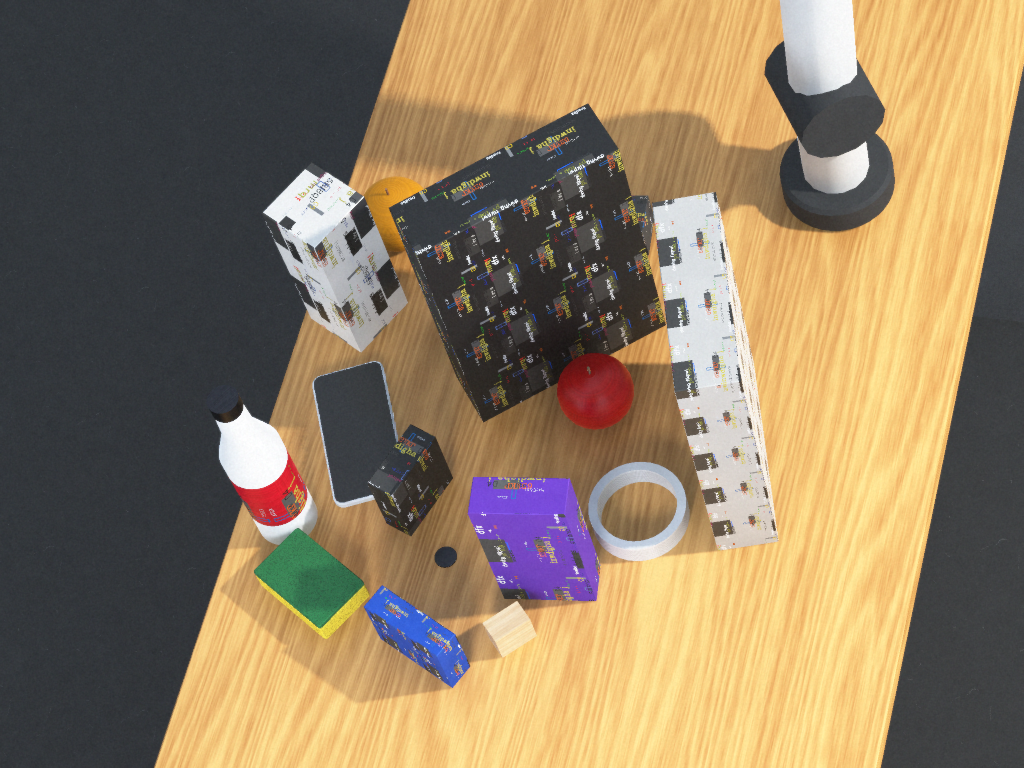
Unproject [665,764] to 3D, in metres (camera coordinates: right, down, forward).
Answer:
(0.138, 0.342, 2.493)

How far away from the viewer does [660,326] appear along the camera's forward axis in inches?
107.29

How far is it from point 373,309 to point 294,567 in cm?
28.5

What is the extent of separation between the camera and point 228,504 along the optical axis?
3.697 m

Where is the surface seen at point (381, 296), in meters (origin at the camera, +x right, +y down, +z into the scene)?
(-0.130, -0.087, 2.754)

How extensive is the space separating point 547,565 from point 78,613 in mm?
1280

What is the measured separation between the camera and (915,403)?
263.2 cm

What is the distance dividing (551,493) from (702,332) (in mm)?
210

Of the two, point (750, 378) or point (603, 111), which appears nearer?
point (750, 378)

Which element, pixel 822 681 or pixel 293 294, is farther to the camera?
pixel 293 294

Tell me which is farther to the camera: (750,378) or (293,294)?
(293,294)

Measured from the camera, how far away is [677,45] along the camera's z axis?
9.518 ft

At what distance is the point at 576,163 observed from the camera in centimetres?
247.4

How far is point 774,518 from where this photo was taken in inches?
101.35

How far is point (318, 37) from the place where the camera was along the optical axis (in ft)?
13.374

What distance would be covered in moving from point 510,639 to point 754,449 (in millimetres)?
306

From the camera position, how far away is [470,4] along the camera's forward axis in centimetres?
298.1
